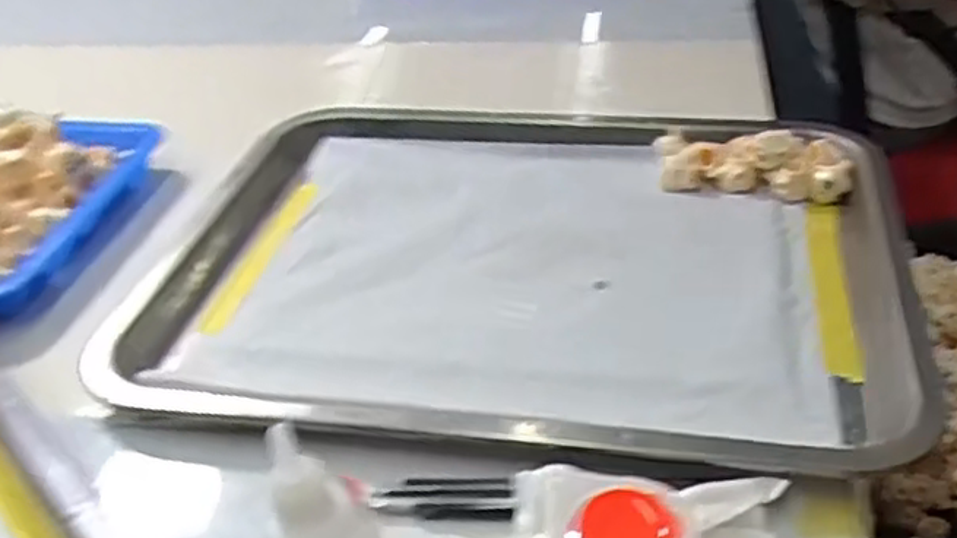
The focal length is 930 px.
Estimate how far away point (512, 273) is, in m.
0.446
